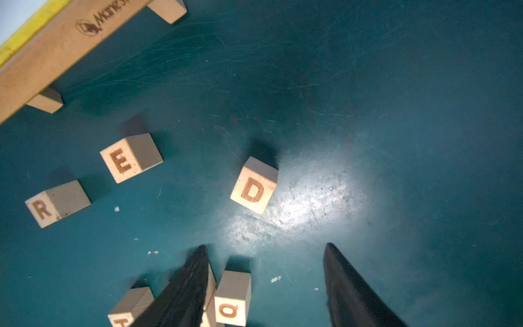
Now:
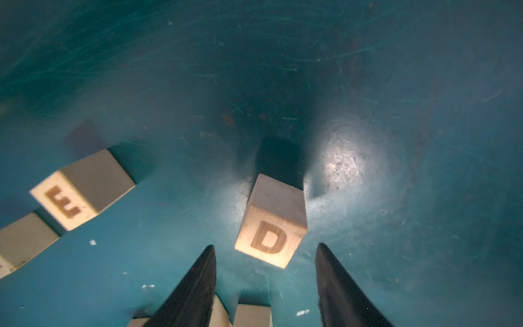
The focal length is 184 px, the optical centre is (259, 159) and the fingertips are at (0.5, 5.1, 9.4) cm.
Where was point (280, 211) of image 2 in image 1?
[261, 172]
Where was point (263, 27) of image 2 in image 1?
[259, 68]
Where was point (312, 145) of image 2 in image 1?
[284, 139]
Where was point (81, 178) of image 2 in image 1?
[135, 146]
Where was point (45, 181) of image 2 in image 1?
[113, 145]
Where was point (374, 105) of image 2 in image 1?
[320, 116]
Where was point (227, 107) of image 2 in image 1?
[233, 111]
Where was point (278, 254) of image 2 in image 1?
[258, 202]
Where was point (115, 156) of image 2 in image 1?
[154, 139]
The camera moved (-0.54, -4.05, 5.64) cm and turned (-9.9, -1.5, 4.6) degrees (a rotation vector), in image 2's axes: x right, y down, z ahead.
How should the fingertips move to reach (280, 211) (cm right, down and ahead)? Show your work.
Same point in image 1: (261, 172)
Lens distortion: small
Corrected for the turn = (261, 172) rotated by (9.9, 1.5, -4.6) degrees = (266, 140)
Disparity in y = 140 - 211 = -71 px
Pixels from centre = 140 - 159 = -19 px
Depth = (focal length * move down - pixels from centre * move ahead) / disparity = (184 * (-4.05) - (-19) * 5.64) / (-71) = (-745.2 - (-107.16)) / (-71) = -638.04 / (-71) = 9.0 cm
Right of the camera = (x - centre x) * depth / focal length = (280 - 259) * 9.0 / 184 = 1.0 cm
Down from the camera = (y - centre y) * depth / focal length = (211 - 159) * 9.0 / 184 = 2.5 cm
Offset = (right, down, depth) - fingertips = (1.0, 2.5, 9.0) - (0.5, 5.1, 9.4) = (0.5, -2.6, -0.4) cm
Between the fingers? no
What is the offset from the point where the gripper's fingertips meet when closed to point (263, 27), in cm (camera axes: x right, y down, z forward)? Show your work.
Same point in image 1: (259, 68)
Lens distortion: small
Corrected for the turn = (259, 68) rotated by (9.9, 1.5, -4.6) degrees = (255, 24)
Disparity in x = 255 - 263 = -8 px, too small to triangulate
Depth: about 8.8 cm
Right of the camera: about 0.2 cm
Down from the camera: about -5.9 cm
Offset = (right, down, depth) - fingertips = (0.2, -5.9, 8.8) - (0.5, 5.1, 9.4) = (-0.3, -11.0, -0.6) cm
Between the fingers? no
